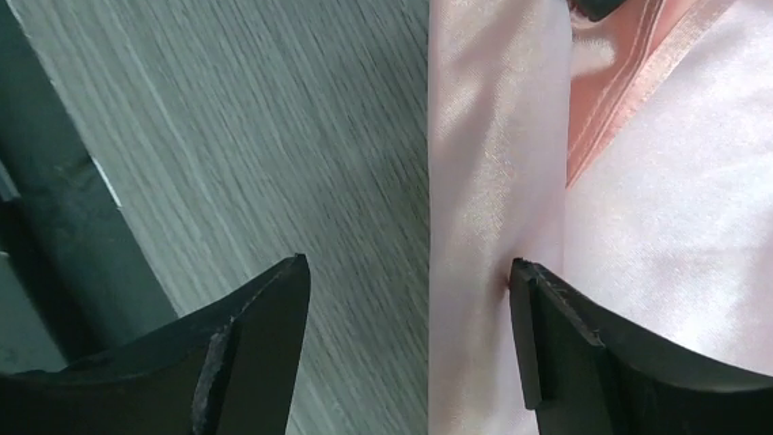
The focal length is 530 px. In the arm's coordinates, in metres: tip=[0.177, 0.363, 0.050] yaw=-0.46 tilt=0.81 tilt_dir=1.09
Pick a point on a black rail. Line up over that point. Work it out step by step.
Black rail: pixel (45, 214)
Spot straight below the gripper: (410, 258)
Error right in the picture ~ -0.132 m
Error up in the picture ~ 0.014 m
Picture right, in the arm's axes = (cos(yaw), sin(yaw)) = (cos(-0.46), sin(-0.46)) = (0.896, -0.444)
Picture up, in the arm's axes = (-sin(yaw), cos(yaw)) = (0.444, 0.896)
Move = error right * picture right + error up * picture up = -0.132 * (0.896, -0.444) + 0.014 * (0.444, 0.896) = (-0.112, 0.071) m
Target = tip + move = (0.177, 0.363) + (-0.112, 0.071) = (0.065, 0.434) m
Length of the move = sqrt((-0.112)**2 + 0.071**2) = 0.133 m
Already lined up (within 0.02 m)? 0.133 >= 0.02, so no
